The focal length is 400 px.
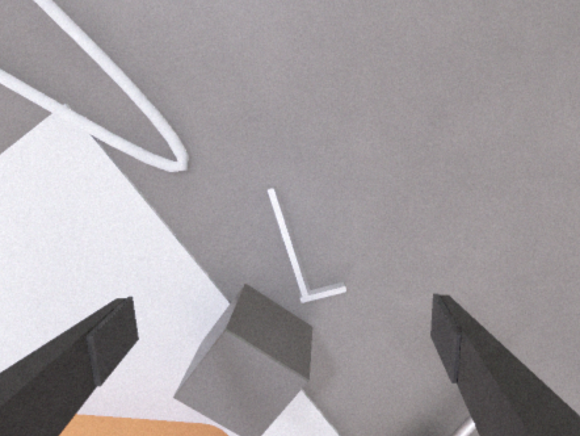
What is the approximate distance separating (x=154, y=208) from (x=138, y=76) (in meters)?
0.074

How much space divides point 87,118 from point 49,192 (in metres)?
0.050

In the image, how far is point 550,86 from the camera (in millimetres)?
202

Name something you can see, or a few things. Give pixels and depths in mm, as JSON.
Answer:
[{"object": "hex key", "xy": [294, 254], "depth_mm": 238}, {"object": "cube", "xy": [248, 365], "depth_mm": 206}]

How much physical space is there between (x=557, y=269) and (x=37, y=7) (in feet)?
1.075

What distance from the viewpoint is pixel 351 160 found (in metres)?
0.224

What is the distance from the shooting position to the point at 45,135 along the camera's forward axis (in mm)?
234

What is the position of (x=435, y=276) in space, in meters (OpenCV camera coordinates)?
(0.091, 0.036, 0.240)

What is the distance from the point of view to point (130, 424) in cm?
28.2

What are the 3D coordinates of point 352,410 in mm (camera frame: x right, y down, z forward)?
(44, 132, 274)

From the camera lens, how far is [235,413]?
0.707ft

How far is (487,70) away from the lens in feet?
0.665

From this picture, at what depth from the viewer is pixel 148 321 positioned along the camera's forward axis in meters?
0.264

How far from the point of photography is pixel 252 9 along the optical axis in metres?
0.206
